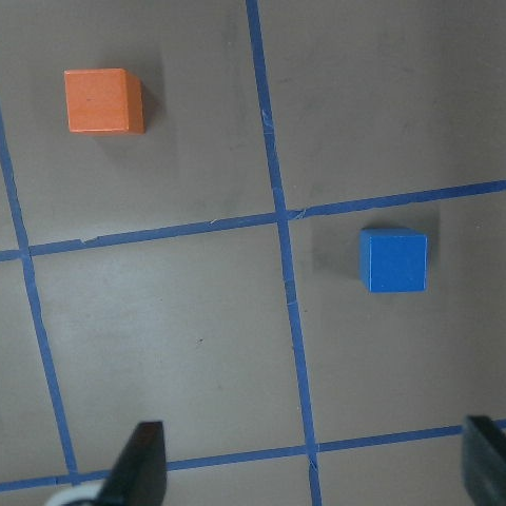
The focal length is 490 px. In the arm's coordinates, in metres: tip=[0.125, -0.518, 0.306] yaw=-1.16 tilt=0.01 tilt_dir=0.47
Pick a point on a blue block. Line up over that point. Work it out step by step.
Blue block: at (392, 252)
Going straight down, the gripper lands at: (287, 280)
Gap right in the picture ≈ 0.088 m
Gap up in the picture ≈ 0.029 m
Picture right, in the arm's axes = (cos(yaw), sin(yaw)) = (cos(-1.16), sin(-1.16)) = (0.399, -0.917)
Picture up, in the arm's axes = (-sin(yaw), cos(yaw)) = (0.917, 0.399)
Move = gap right × picture right + gap up × picture up = 0.088 × (0.399, -0.917) + 0.029 × (0.917, 0.399) = (0.062, -0.069) m
Target = tip + move = (0.125, -0.518) + (0.062, -0.069) = (0.187, -0.587) m
Distance to move = √(0.062² + (-0.069)²) = 0.093 m
Already lined up (within 0.02 m)? 0.093 ≥ 0.02, so no
